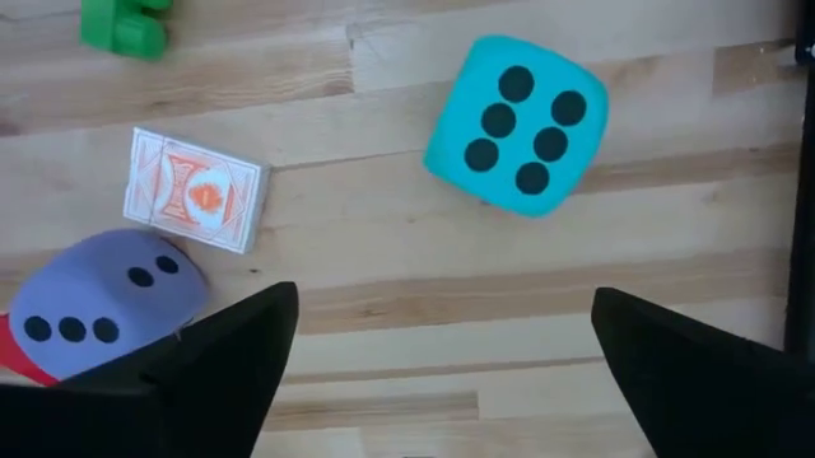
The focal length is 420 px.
If this photo were flipped top-to-bottom, would the card at (196,188) be to the right or left of the teal dice cube at (513,146)?
left

In a mirror-image copy of this picture, where would the card at (196,188) be relative to the teal dice cube at (513,146): right or left?
right

